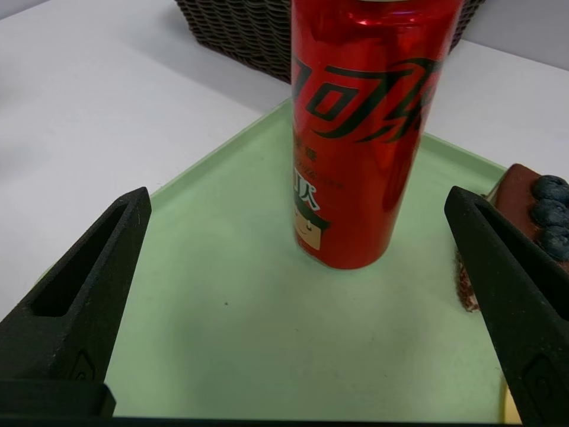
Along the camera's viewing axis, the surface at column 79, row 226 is 25.3 cm out.
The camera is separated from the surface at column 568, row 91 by 32.6 cm.
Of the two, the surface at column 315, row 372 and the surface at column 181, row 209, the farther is the surface at column 181, row 209.
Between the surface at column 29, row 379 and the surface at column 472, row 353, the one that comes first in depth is the surface at column 29, row 379.
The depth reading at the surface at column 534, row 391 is 7.8 cm.
